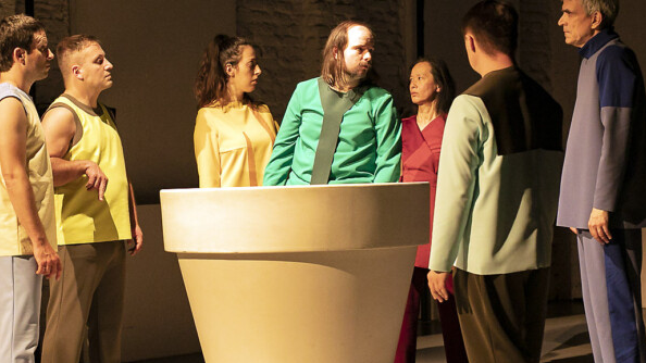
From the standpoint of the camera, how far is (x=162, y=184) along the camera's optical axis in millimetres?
7027

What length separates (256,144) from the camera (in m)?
4.85

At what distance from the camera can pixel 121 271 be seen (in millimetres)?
4724

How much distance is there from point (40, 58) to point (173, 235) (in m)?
0.82

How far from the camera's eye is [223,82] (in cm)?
491

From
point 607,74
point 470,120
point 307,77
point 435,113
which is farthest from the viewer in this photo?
point 307,77

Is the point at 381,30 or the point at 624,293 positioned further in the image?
the point at 381,30

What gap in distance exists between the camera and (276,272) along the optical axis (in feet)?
12.8

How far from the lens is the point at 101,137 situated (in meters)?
4.55

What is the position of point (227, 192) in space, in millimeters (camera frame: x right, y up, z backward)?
(-337, -40, -3875)

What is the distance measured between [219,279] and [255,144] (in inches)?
39.8

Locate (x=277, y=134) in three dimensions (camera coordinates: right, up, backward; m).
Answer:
(-0.19, 0.20, -4.59)

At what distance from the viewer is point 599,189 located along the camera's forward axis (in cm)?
426

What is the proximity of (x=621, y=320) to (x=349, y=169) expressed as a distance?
1.20m

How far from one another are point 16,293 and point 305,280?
1.01m

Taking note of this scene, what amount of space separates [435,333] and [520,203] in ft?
14.3

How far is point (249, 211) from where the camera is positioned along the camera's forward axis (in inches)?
152

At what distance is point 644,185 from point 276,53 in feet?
13.1

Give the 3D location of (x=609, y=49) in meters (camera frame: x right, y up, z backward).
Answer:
(1.11, 0.51, -4.34)

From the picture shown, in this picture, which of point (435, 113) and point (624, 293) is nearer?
point (624, 293)

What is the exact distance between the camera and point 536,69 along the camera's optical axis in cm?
969

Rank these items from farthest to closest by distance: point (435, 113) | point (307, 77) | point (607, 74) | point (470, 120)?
1. point (307, 77)
2. point (435, 113)
3. point (607, 74)
4. point (470, 120)

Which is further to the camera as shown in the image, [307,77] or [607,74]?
[307,77]
